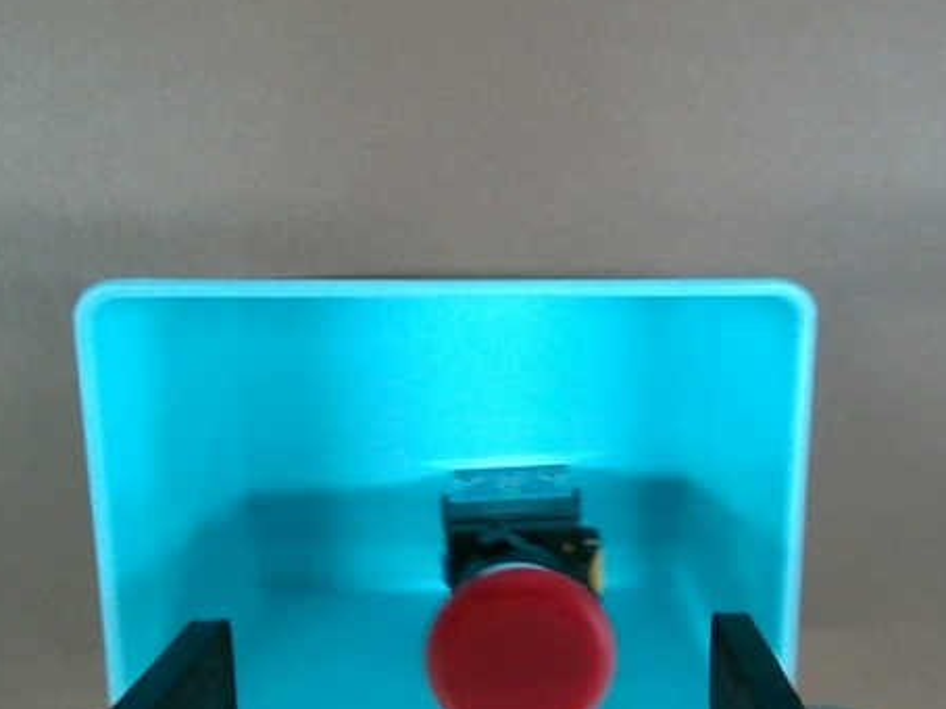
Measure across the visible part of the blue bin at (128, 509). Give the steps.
Real size ≈ 14.6 cm
Edges: (94, 533), (803, 533)
Apparent size = 803 − 94 = 709 px
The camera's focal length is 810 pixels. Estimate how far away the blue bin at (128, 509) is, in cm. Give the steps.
Distance from the camera = focal length × real size / apparent size = 810 × 14.6 / 709 = 16.7 cm
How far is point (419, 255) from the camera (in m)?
0.223
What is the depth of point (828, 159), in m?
0.224
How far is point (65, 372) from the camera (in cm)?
22.3
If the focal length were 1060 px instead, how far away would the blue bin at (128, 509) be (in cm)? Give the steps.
Distance from the camera = focal length × real size / apparent size = 1060 × 14.6 / 709 = 21.8 cm
